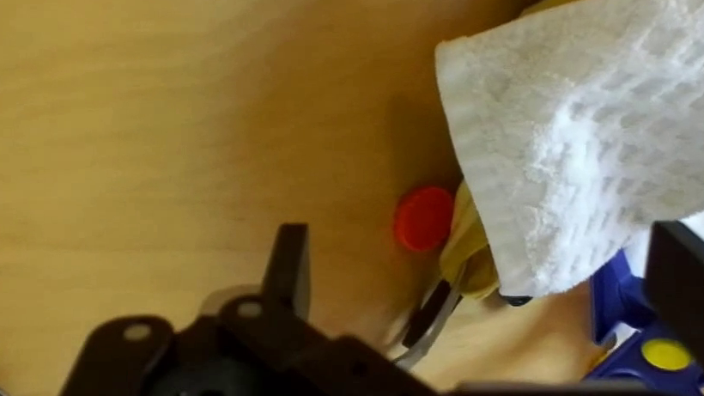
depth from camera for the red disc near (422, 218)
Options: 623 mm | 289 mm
289 mm
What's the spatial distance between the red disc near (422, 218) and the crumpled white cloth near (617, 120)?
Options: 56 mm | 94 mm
94 mm
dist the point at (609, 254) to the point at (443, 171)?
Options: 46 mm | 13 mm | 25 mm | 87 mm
87 mm
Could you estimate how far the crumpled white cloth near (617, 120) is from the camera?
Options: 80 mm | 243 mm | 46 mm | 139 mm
243 mm
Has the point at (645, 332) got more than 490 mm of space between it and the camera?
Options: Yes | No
No
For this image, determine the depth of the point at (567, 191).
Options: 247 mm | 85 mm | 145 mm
247 mm
